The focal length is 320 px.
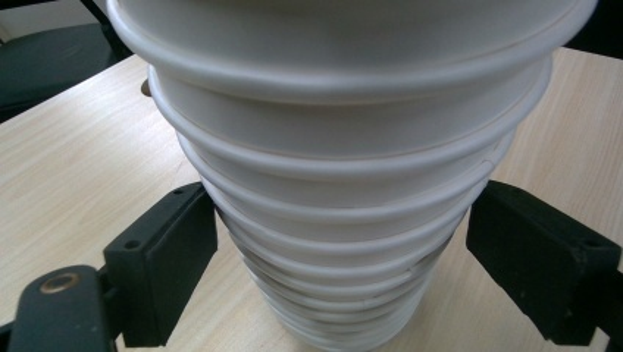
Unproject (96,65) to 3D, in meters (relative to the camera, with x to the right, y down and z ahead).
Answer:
(-0.570, -0.295, 0.837)

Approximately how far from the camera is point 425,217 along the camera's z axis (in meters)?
0.064

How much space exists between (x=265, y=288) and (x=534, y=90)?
0.094 metres

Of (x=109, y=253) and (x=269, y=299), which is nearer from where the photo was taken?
(x=109, y=253)

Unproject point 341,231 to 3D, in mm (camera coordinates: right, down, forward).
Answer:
(6, 11, 63)

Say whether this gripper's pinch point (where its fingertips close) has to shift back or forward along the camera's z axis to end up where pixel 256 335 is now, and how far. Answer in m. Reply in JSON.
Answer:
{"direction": "forward", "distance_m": 0.052}

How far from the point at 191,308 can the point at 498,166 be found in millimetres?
218

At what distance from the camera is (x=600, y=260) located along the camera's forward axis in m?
0.061

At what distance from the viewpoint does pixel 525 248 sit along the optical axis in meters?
0.074

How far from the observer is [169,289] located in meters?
0.072

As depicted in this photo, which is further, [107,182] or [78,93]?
[78,93]

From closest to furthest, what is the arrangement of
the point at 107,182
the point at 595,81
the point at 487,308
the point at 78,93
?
1. the point at 487,308
2. the point at 107,182
3. the point at 595,81
4. the point at 78,93

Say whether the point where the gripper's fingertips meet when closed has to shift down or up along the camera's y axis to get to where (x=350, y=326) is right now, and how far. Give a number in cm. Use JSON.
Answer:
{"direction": "down", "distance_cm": 4.3}

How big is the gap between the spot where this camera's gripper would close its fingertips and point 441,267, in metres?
0.102

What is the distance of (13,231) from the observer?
0.223m

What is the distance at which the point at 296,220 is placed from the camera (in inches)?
2.40

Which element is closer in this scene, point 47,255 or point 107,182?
point 47,255

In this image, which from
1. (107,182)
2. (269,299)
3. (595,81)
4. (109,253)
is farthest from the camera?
(595,81)

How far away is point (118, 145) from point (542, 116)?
0.349 meters

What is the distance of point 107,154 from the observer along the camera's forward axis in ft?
0.871

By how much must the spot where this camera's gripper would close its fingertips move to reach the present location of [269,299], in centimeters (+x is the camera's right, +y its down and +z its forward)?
(-2.7, 4.2, 1.5)

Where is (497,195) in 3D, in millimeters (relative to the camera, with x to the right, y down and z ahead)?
(48, 5, 82)

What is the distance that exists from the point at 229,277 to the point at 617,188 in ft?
0.822

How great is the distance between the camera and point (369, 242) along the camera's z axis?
66 millimetres

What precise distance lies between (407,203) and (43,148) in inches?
13.25

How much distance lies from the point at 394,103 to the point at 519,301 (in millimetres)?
68

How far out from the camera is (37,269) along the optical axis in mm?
203
